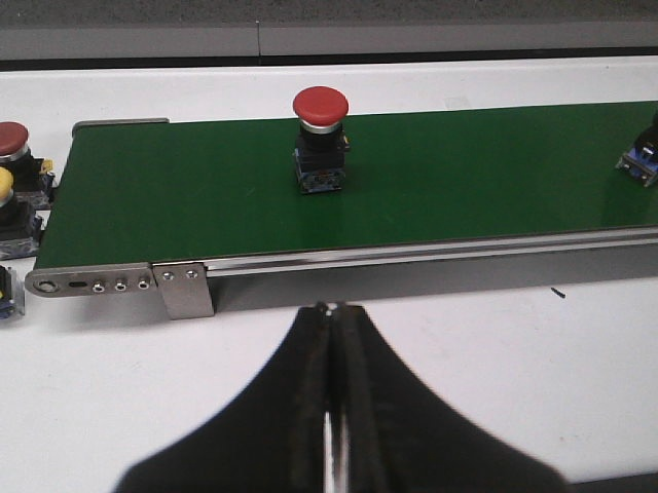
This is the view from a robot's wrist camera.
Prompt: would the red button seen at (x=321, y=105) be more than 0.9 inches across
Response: Yes.

